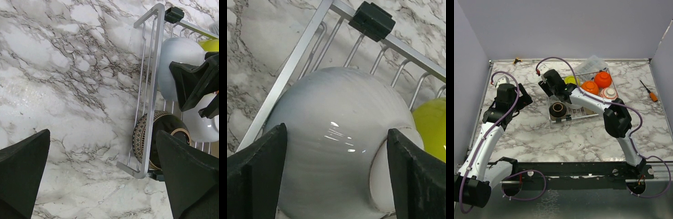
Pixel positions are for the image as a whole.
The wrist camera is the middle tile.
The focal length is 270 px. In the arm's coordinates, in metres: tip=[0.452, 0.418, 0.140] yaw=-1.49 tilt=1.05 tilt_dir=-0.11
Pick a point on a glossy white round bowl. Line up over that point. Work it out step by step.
Glossy white round bowl: at (326, 194)
Spot straight below the gripper: (338, 134)
Offset right in the image ≈ -0.005 m
Offset up in the image ≈ -0.034 m
Image right, in the arm's axes = (cos(yaw), sin(yaw)) = (cos(-1.49), sin(-1.49)) = (0.081, -0.997)
Image up, in the arm's axes = (-sin(yaw), cos(yaw)) = (0.997, 0.081)
Move = offset right × image right + offset up × image up = -0.005 × (0.081, -0.997) + (-0.034) × (0.997, 0.081) = (-0.034, 0.002) m
New position = tip + move = (0.452, 0.418) + (-0.034, 0.002) = (0.418, 0.420) m
Length of the move = √((-0.034)² + 0.002²) = 0.034 m
Lined up before the move (within 0.02 m)? 0.034 ≥ 0.02, so no
